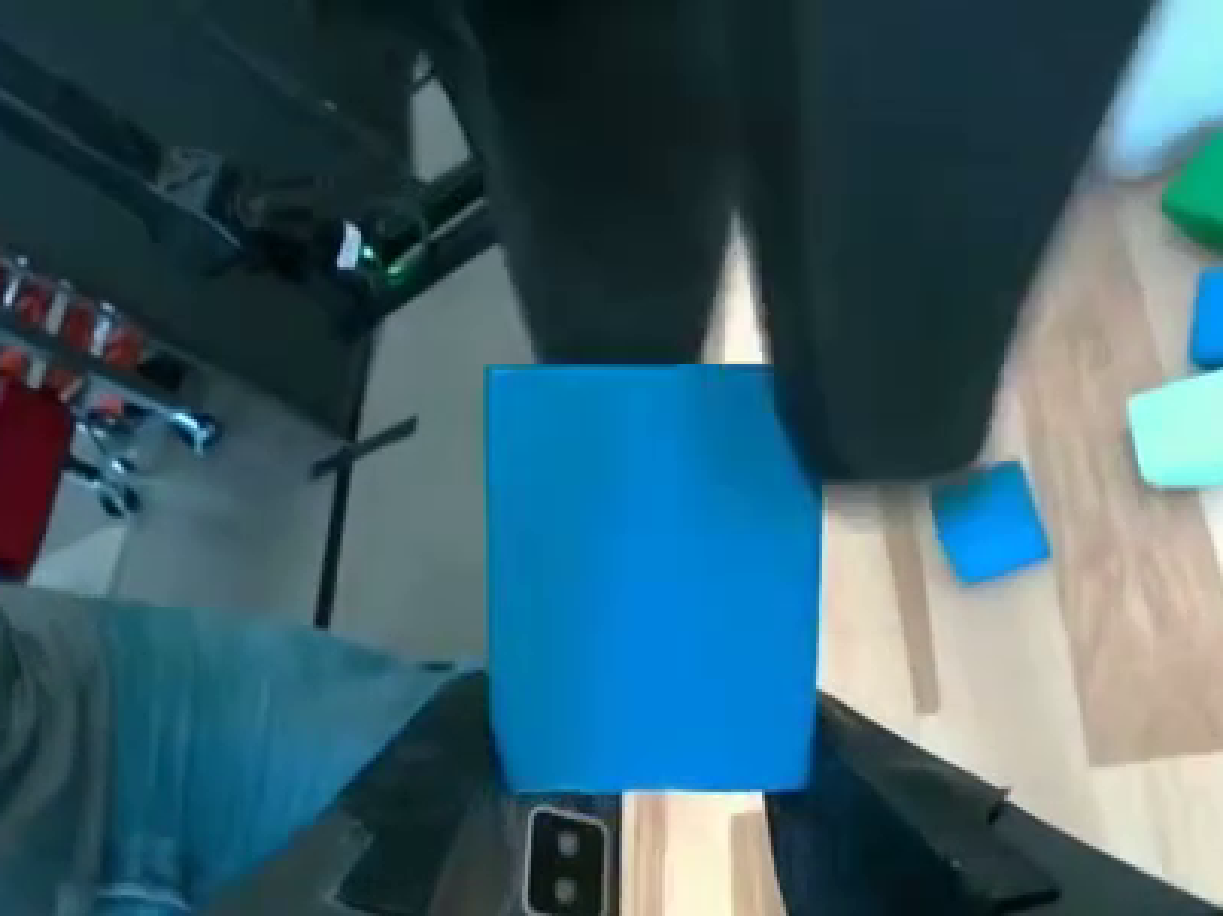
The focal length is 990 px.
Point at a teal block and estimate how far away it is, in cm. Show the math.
Pixel: (1209, 441)
Edges: (1190, 377), (1218, 483)
Span in pixels = sqrt((1218 - 1190)^2 + (483 - 377)^2) = 110 px
Physical span: about 3.3 cm
Distance from the camera = focal length * physical span / span in pixels = 990 * 3.3 / 110 = 29.7 cm
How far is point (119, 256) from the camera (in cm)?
209.1
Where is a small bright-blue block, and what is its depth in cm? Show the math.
Pixel: (993, 541)
Edges: (942, 540), (1036, 507)
Span in pixels = sqrt((1036 - 942)^2 + (540 - 507)^2) = 100 px
Physical span: about 3.2 cm
Distance from the camera = focal length * physical span / span in pixels = 990 * 3.2 / 100 = 31.7 cm
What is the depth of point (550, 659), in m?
0.089
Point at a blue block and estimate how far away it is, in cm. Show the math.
Pixel: (647, 489)
Edges: (653, 368), (653, 787)
Span in pixels = 787 - 368 = 419 px
Physical span: about 3.8 cm
Distance from the camera = focal length * physical span / span in pixels = 990 * 3.8 / 419 = 9.0 cm
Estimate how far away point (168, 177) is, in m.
0.600
